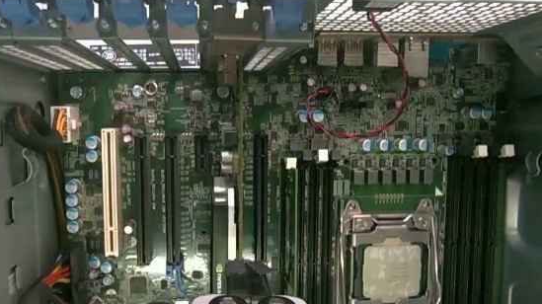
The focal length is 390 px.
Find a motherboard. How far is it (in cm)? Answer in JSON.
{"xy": [195, 171], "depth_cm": 27.1}
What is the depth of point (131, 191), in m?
0.27
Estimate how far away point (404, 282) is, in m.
0.28
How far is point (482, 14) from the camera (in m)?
0.20
